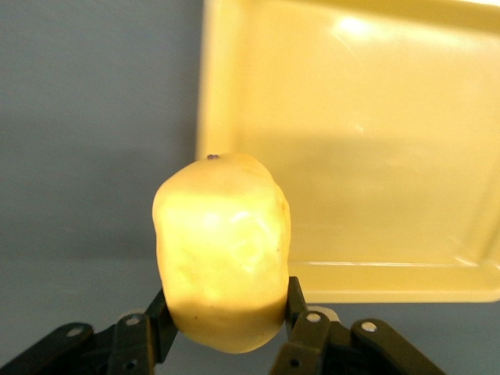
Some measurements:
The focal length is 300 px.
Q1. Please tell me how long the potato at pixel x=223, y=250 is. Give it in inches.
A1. Roughly 3.4 in at its longest.

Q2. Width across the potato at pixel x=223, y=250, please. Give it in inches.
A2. I'd put it at 2.2 in.

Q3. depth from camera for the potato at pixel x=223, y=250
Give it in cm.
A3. 11.5 cm, roughly.

